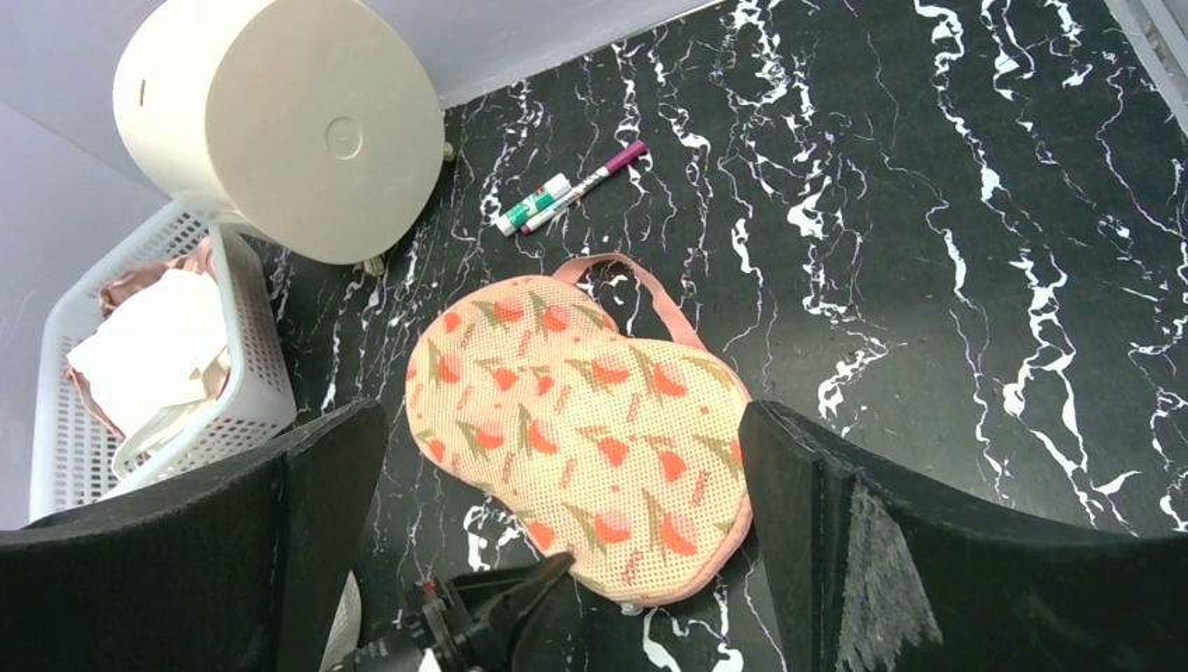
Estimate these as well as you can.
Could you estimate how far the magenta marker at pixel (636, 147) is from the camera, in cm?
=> 57 centimetres
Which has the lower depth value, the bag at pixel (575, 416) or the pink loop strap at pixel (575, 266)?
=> The bag
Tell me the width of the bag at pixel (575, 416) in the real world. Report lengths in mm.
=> 195 millimetres
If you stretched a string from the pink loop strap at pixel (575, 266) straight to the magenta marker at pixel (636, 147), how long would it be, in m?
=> 0.13 metres
